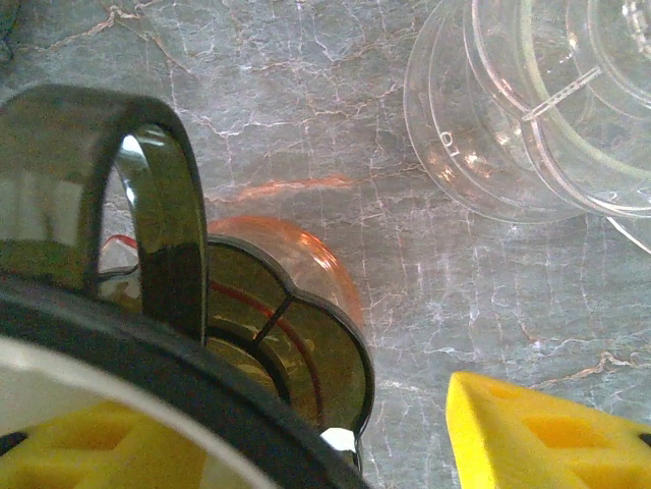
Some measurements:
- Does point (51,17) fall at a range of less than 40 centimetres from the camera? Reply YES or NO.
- YES
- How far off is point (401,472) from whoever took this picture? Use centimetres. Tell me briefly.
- Approximately 20.8 centimetres.
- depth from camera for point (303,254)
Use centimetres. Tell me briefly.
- I'd say 19.2 centimetres.
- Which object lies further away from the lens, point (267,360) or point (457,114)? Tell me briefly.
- I think point (457,114).
